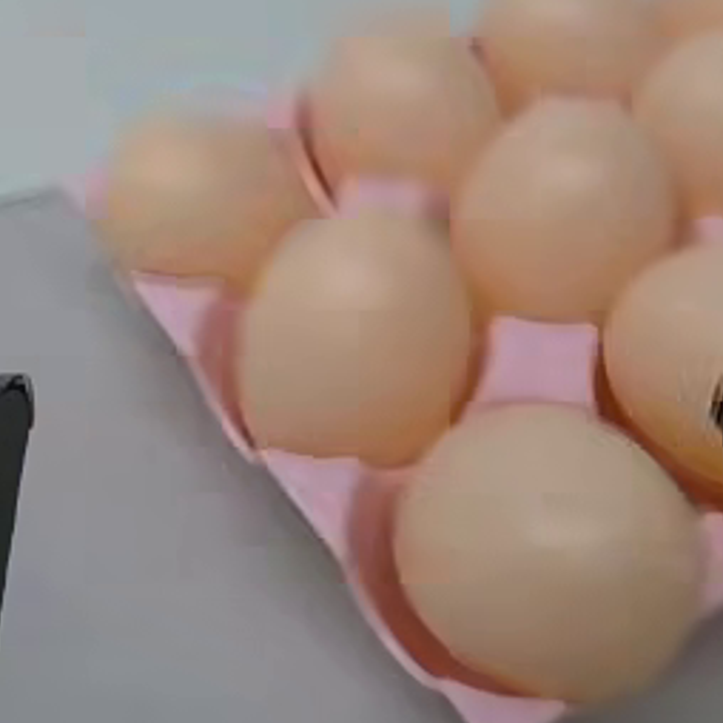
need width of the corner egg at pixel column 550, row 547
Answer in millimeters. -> 44
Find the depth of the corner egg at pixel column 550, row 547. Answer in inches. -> 5.9
